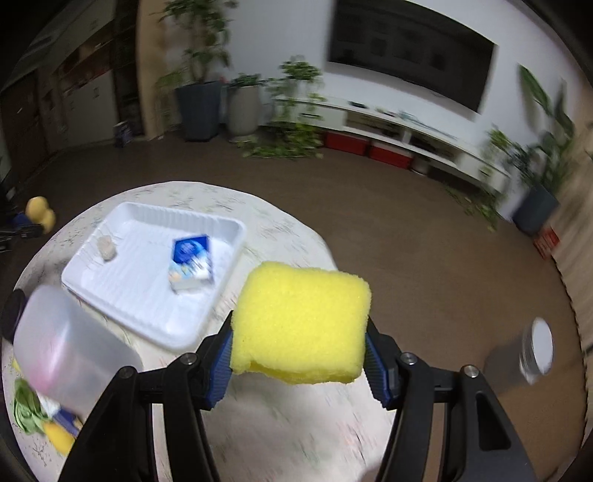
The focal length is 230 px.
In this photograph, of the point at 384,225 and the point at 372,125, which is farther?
the point at 372,125

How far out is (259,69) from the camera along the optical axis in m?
1.320

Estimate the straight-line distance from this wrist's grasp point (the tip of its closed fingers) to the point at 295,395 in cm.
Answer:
12.4

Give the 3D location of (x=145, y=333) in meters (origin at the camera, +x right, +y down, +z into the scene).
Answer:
(-0.162, 0.081, 0.193)

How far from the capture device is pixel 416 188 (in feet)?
4.794

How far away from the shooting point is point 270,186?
4.178ft

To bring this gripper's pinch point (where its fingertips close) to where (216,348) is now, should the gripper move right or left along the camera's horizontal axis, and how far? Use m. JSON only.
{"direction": "left", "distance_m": 0.034}

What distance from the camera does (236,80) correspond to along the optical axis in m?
1.277

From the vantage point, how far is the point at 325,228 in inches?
42.65

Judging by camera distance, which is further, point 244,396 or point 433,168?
point 433,168

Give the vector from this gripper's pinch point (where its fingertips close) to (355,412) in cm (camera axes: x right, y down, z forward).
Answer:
(5.8, 12.2, 5.9)

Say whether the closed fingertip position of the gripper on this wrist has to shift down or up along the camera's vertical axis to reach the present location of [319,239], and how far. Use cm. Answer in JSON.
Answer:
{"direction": "up", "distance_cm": 6.5}

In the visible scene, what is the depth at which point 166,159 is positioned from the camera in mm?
1483

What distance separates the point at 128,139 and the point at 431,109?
2985mm

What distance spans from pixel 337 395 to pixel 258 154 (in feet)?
5.359

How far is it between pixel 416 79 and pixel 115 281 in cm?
208.6

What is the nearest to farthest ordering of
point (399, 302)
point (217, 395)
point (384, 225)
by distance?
point (217, 395), point (399, 302), point (384, 225)

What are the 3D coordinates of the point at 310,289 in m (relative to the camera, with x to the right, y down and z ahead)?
(0.006, 0.015, 0.109)

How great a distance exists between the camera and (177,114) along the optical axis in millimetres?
1734

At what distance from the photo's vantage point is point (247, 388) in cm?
20.0

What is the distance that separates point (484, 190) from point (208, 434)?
2248mm

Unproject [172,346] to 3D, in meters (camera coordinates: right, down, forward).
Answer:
(-0.126, 0.089, 0.191)

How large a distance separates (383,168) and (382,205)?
1.728 ft

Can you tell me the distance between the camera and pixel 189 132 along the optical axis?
1.618 m

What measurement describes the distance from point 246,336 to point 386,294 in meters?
0.873

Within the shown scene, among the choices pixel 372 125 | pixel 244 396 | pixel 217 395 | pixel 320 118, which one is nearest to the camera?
pixel 217 395

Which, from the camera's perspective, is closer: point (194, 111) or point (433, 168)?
point (194, 111)
